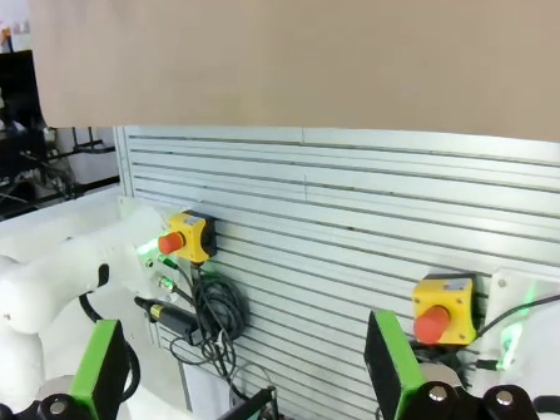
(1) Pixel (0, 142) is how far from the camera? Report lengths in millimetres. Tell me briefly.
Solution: Around 2572 mm.
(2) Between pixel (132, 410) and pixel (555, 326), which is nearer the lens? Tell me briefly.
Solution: Pixel (555, 326), it seems.
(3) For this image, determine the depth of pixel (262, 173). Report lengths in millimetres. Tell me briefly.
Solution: Looks like 740 mm.
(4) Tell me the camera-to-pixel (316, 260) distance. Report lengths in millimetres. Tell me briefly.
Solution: Close to 725 mm.
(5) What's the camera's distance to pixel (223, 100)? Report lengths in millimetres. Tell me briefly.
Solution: Depth: 558 mm.
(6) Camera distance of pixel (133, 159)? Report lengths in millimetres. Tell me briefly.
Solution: I'd say 964 mm.
